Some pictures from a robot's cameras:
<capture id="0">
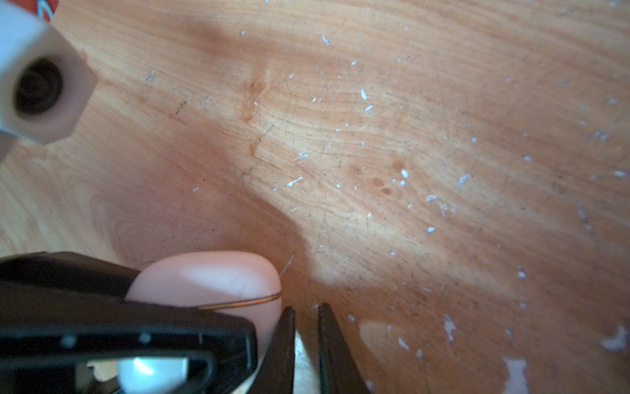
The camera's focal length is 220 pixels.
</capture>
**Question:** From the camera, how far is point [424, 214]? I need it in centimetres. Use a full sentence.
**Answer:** The camera is separated from point [424, 214] by 9.2 centimeters.

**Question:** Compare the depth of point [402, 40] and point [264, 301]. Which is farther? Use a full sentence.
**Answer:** Of point [402, 40] and point [264, 301], the more distant from the viewpoint is point [402, 40].

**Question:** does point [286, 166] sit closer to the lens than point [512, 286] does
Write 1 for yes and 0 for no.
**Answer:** 0

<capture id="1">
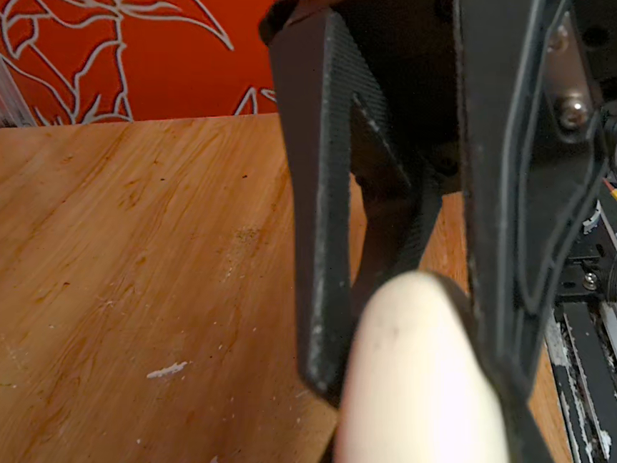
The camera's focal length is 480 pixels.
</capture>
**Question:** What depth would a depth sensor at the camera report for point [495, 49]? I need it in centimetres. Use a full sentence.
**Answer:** The z-distance from the camera to point [495, 49] is 8.1 centimeters.

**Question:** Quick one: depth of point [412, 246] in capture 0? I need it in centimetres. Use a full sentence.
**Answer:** In camera coordinates, point [412, 246] in capture 0 has a depth of 9.1 centimeters.

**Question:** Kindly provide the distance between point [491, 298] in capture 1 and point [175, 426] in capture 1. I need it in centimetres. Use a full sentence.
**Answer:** Measured in 3D, the distance from point [491, 298] in capture 1 to point [175, 426] in capture 1 is 36.3 centimeters.

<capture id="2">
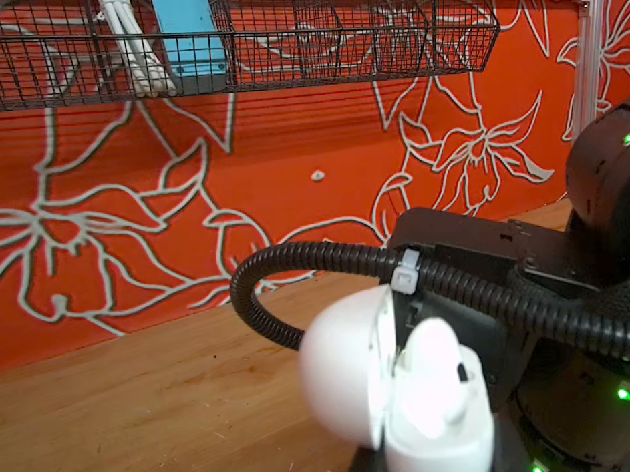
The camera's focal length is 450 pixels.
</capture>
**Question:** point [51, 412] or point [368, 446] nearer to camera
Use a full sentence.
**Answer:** Of point [51, 412] and point [368, 446], the one in front from the camera's view is point [368, 446].

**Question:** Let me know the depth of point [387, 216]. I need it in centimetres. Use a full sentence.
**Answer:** Looking through the camera, point [387, 216] is about 75.7 centimeters away.

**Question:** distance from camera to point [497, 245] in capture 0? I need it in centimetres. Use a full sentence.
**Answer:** The distance from the camera to point [497, 245] in capture 0 is 8.2 centimeters.

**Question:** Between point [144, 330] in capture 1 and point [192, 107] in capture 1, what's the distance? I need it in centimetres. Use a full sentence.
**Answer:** Taking depth into account, point [144, 330] in capture 1 and point [192, 107] in capture 1 are 43.9 centimeters apart.

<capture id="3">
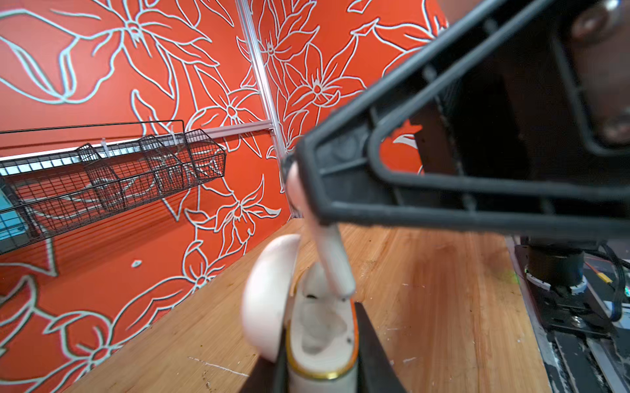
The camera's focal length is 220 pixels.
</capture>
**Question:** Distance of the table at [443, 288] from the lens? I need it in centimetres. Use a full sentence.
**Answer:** The table at [443, 288] sits 41.0 centimeters from the camera.

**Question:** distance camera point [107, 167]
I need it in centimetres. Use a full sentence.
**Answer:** From where the picture was taken, point [107, 167] is about 49.3 centimeters away.

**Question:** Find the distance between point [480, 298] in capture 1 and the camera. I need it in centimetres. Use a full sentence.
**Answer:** Point [480, 298] in capture 1 has a depth from the camera of 7.1 centimeters.

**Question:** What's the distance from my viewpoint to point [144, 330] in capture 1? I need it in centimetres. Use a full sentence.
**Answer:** Along the camera's viewing axis, point [144, 330] in capture 1 is 46.7 centimeters out.

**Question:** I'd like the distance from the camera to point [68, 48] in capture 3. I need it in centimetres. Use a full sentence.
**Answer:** Point [68, 48] in capture 3 has a depth from the camera of 45.8 centimeters.

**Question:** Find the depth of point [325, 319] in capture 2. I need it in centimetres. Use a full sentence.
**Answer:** Point [325, 319] in capture 2 sits 9.5 centimeters from the camera.

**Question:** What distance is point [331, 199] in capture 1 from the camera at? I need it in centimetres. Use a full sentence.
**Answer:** Point [331, 199] in capture 1 sits 9.6 centimeters from the camera.

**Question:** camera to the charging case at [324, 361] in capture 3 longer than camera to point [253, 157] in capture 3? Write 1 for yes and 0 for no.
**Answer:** 0

